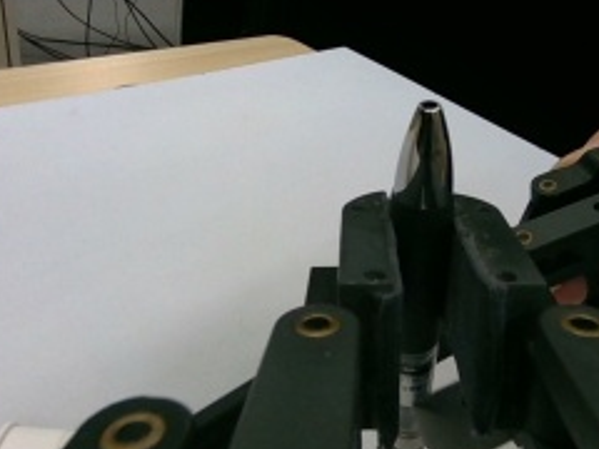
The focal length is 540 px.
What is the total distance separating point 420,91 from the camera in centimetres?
55.8

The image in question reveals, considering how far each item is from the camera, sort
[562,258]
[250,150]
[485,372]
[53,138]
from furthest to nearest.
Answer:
1. [250,150]
2. [53,138]
3. [562,258]
4. [485,372]

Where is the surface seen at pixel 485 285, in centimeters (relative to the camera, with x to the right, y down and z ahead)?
(2.6, 0.9, 7.5)

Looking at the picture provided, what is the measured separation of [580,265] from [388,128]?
33.5 cm

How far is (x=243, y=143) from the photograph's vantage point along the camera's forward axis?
408 mm

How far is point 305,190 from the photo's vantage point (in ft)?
1.222

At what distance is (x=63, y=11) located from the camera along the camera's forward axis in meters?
1.883

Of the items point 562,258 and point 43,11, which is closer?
point 562,258

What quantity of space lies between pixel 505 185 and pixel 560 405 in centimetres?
39.1

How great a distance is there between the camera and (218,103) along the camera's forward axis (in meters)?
0.452

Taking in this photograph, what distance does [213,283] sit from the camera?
11.36 inches

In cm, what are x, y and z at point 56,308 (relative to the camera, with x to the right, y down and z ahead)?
(-10.8, 3.7, 26.1)

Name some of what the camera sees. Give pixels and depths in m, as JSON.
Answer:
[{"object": "pen", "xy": [418, 230], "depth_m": 0.094}]

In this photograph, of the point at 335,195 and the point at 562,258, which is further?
the point at 335,195

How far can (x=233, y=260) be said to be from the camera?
0.305 metres

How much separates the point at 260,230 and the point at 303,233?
2.6cm

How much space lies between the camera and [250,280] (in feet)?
0.964

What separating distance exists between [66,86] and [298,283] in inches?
11.52
